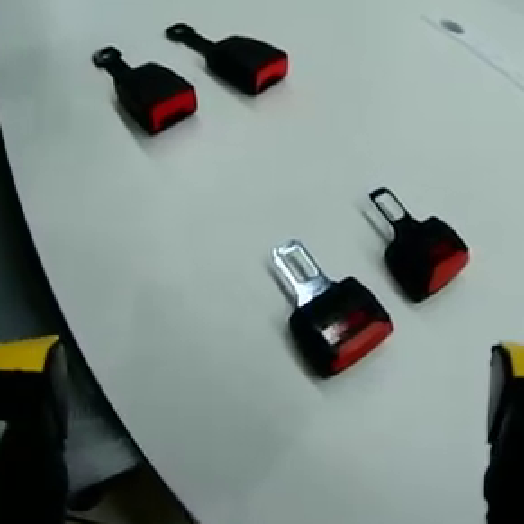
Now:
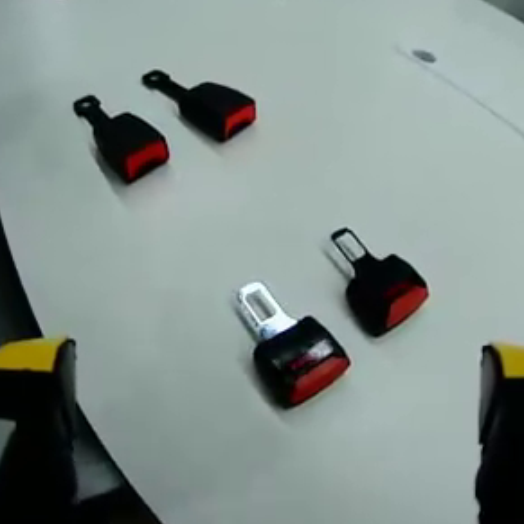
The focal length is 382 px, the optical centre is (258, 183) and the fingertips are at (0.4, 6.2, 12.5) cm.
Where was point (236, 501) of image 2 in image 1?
[266, 483]
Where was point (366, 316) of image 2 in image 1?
[406, 280]
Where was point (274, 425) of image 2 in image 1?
[310, 396]
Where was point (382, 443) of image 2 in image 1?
[421, 416]
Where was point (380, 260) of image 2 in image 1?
[421, 222]
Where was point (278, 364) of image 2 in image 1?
[318, 329]
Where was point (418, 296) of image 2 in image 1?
[460, 260]
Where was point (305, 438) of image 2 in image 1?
[342, 410]
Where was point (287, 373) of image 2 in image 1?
[328, 338]
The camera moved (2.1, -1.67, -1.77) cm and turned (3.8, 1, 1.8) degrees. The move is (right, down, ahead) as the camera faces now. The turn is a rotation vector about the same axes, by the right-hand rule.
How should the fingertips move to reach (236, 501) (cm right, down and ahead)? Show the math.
Same point in image 1: (266, 483)
Lens distortion: too large to triangulate
Depth ≈ 16.9 cm
Right of the camera ≈ -1.3 cm
Down from the camera ≈ 18.9 cm
Offset = (right, down, depth) - fingertips = (-1.3, 18.9, 16.9) - (0.4, 6.2, 12.5) = (-1.7, 12.7, 4.4) cm
Would closing now pinch that exact spot? no
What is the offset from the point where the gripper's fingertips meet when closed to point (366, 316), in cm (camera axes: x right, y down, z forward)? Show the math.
Same point in image 1: (406, 280)
Lens distortion: too large to triangulate
Depth ≈ 25.1 cm
Right of the camera ≈ 7.6 cm
Down from the camera ≈ 9.3 cm
Offset = (right, down, depth) - fingertips = (7.6, 9.3, 25.1) - (0.4, 6.2, 12.5) = (7.2, 3.1, 12.6) cm
Would closing now pinch that exact spot? no
